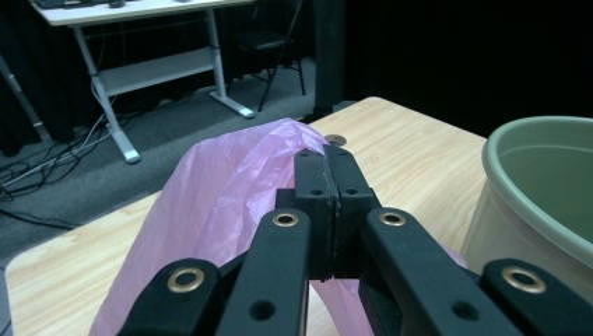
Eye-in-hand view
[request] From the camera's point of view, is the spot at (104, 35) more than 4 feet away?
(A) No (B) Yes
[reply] (B) Yes
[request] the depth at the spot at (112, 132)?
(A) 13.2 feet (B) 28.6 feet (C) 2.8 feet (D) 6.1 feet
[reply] (D) 6.1 feet
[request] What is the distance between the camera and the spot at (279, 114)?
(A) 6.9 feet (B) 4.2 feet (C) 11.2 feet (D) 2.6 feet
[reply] (A) 6.9 feet
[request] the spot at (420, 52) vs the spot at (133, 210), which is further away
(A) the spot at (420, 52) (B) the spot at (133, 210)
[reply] (A) the spot at (420, 52)
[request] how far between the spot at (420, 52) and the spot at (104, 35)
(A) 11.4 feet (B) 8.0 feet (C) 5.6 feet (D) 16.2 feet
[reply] (C) 5.6 feet
